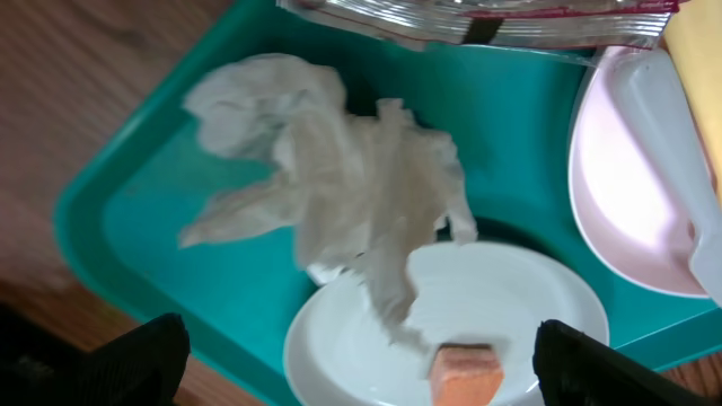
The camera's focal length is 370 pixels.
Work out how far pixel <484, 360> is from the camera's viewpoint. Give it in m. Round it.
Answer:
Around 0.22 meters.
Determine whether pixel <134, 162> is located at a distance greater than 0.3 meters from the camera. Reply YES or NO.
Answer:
NO
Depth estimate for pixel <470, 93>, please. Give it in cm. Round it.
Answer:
16 centimeters from the camera.
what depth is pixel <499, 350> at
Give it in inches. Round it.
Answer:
It's about 9 inches away.
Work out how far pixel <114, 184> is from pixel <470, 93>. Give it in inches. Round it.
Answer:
About 7 inches apart.
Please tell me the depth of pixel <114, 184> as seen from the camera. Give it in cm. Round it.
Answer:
I'd estimate 18 centimeters.
